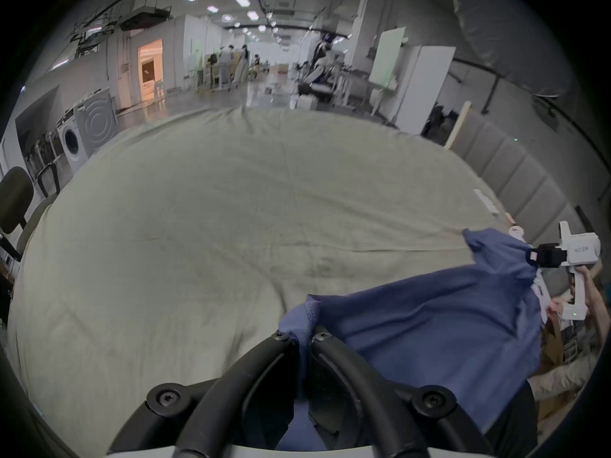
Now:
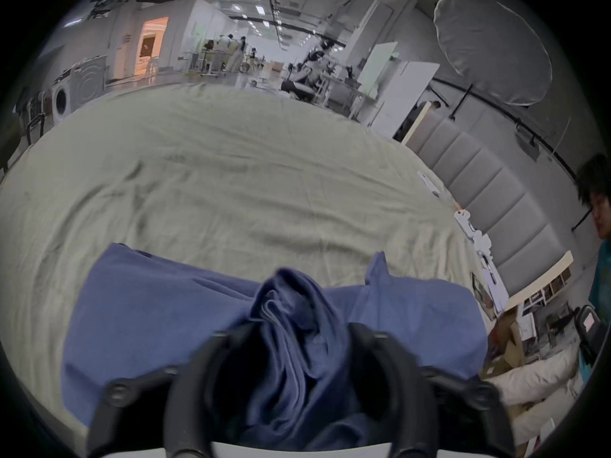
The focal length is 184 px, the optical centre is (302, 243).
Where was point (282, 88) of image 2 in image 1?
[300, 92]
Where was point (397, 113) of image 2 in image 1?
[422, 104]
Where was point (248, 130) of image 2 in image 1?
[359, 197]
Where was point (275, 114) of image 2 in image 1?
[357, 156]
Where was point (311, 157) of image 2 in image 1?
[425, 226]
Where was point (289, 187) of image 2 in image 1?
hidden
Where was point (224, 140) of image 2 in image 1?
[352, 226]
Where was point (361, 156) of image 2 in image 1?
[444, 198]
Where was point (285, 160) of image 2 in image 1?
[413, 242]
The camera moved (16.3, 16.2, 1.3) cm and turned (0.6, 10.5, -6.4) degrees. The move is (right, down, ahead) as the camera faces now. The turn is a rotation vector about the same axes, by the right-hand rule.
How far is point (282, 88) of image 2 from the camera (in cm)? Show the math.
In image 1: (300, 92)
Lens distortion: too large to triangulate
Depth ≈ 281.5 cm
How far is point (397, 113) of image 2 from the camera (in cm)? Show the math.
In image 1: (422, 104)
Lens distortion: too large to triangulate
Depth ≈ 213.3 cm
